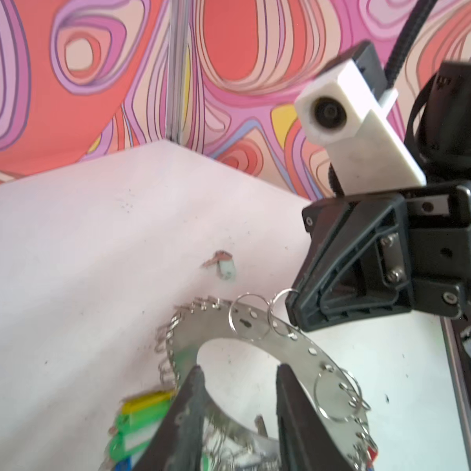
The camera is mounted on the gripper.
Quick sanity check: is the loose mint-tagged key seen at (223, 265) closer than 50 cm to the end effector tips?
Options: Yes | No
Yes
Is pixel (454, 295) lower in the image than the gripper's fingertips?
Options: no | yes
no
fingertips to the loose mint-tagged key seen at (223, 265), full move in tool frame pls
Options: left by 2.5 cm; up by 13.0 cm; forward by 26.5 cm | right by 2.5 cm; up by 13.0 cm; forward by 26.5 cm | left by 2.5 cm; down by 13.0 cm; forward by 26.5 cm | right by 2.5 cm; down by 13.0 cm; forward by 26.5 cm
left by 2.5 cm; down by 13.0 cm; forward by 26.5 cm
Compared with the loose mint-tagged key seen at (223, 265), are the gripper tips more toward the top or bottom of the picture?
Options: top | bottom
bottom
